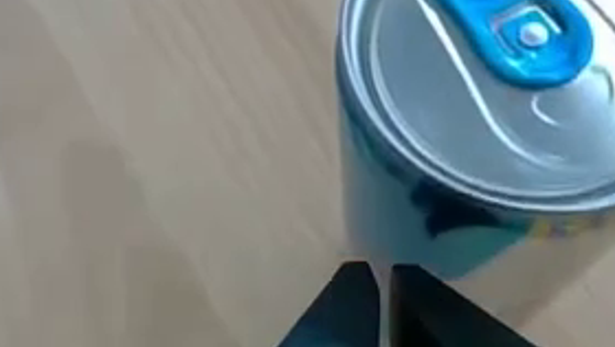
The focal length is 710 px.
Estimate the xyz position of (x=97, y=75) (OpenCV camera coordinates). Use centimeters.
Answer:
(-7.4, -3.4, 25.5)

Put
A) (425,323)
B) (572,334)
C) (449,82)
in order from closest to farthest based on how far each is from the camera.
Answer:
1. (425,323)
2. (449,82)
3. (572,334)

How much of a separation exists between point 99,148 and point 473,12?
0.534 ft

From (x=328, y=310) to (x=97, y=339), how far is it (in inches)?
5.97

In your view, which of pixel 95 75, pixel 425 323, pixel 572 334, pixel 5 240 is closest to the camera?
pixel 425 323

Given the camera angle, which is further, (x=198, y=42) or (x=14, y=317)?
(x=198, y=42)

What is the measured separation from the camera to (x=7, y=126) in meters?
0.250

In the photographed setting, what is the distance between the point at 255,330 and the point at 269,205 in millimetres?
40

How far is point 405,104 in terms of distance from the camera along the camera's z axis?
11.2 cm

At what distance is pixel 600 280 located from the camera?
0.693 feet

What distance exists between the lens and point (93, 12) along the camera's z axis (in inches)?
10.47

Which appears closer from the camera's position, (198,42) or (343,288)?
(343,288)

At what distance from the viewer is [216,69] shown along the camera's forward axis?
0.827ft

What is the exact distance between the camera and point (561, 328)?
20.7 cm

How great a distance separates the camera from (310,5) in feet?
0.852

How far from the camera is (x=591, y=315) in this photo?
8.17 inches

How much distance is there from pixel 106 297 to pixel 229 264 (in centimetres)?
3.9

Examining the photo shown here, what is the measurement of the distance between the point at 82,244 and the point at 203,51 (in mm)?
79

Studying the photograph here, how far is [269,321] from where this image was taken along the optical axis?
0.216 metres

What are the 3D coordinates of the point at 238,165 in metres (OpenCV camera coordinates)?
(-0.023, -0.002, 0.237)

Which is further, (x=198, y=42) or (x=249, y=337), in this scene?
(x=198, y=42)

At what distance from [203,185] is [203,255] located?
0.078 feet

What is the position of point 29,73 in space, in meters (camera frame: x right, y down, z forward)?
(-0.099, -0.036, 0.258)
